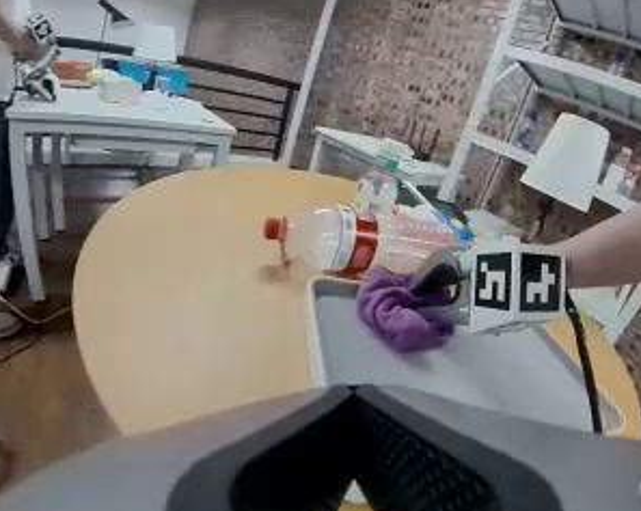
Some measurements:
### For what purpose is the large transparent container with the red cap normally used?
It is normally used for holding and pouring a beverage.

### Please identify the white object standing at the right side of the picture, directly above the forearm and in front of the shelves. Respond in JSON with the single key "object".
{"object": "lamp"}

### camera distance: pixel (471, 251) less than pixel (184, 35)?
Yes.

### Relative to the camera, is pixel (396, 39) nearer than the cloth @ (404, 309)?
No.

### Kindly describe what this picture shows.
The picture shows a hand-held gripper bearing black-and-white markers pressing a purple cloth onto a grey tray on a round wooden table, with plastic bottles nearby and shelves and a white table in the background.

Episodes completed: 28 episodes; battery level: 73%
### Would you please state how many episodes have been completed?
A total of 28 episodes have been completed.

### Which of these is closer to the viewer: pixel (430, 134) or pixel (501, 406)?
Pixel (501, 406).

